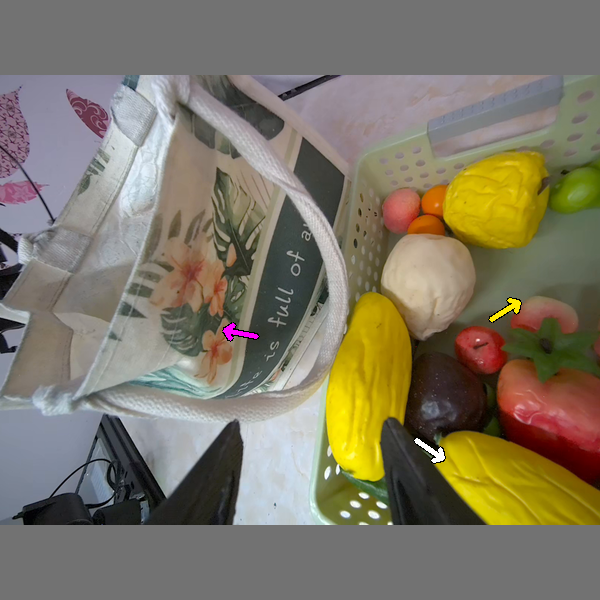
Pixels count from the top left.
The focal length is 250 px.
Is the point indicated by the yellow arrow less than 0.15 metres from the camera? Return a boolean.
False
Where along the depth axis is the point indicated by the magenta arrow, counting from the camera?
Approximately 0.176 metres
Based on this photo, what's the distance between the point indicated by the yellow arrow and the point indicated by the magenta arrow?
Approximately 0.230 metres
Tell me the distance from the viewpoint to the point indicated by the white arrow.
Approximately 0.150 metres
